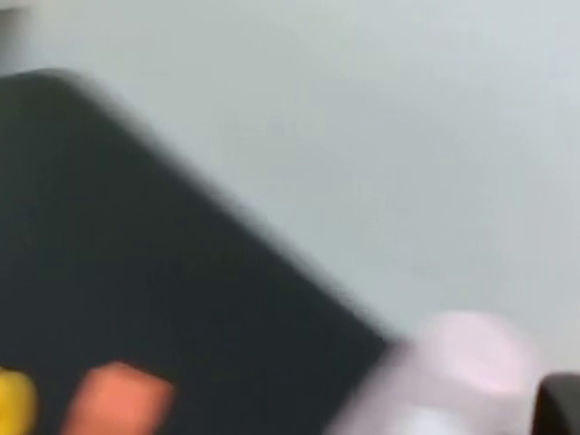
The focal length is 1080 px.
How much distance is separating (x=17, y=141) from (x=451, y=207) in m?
0.275

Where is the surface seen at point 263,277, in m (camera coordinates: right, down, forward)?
(-0.016, 0.037, 0.664)

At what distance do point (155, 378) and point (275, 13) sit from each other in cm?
26.0

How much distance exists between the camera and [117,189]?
68.2cm

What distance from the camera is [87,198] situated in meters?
0.665

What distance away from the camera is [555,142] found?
60.4 centimetres

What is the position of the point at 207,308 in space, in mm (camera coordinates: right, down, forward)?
(-47, 52, 623)

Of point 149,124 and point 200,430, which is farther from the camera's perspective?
point 149,124

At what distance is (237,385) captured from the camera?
22.96 inches

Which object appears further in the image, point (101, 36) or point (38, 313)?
point (101, 36)

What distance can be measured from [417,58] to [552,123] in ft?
0.286

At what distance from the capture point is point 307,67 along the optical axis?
693 millimetres

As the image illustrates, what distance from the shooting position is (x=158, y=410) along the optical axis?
549mm

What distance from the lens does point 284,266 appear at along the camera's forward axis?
0.679m

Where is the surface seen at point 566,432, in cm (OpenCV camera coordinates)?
(2.5, 2.0, 10.6)

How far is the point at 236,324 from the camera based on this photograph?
24.45 inches

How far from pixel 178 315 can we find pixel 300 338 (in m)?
0.073

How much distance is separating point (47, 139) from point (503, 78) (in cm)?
29.0

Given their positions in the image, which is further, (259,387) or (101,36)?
(101,36)

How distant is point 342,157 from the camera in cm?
69.4

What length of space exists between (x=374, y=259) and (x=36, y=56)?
35.4cm
